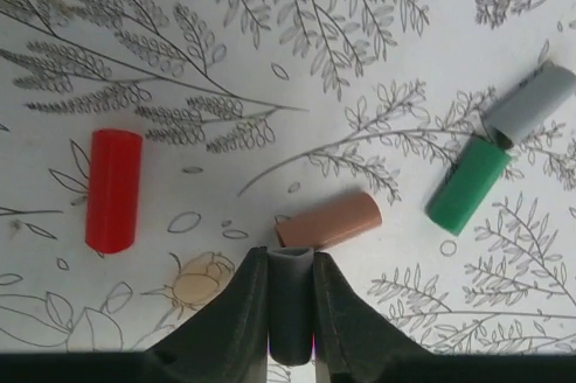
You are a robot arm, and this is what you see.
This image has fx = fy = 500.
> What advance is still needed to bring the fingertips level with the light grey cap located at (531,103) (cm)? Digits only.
4.2
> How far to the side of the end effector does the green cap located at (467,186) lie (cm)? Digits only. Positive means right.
+5.4
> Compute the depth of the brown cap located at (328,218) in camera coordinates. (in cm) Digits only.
14.9
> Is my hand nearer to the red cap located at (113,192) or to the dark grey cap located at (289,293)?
dark grey cap
